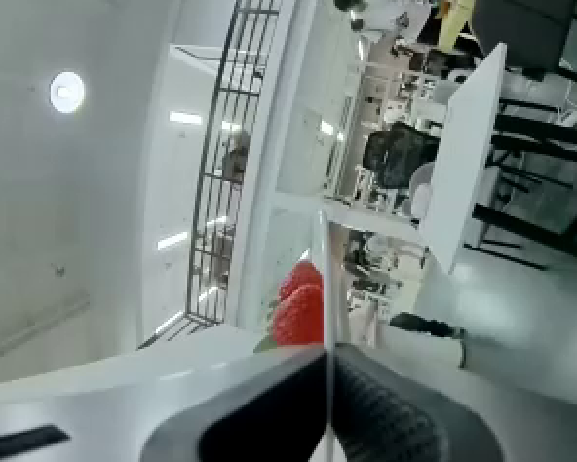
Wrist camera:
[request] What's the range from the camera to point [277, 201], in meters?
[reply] Close to 4.174 m.
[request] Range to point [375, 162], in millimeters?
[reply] Its depth is about 2041 mm.
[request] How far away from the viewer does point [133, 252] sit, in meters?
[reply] Roughly 5.527 m.
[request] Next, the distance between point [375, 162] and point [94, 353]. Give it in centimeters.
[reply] The distance is about 671.9 cm.
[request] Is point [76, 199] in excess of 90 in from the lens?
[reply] yes
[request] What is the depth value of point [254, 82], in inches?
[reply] The camera is 163.3 in from point [254, 82].
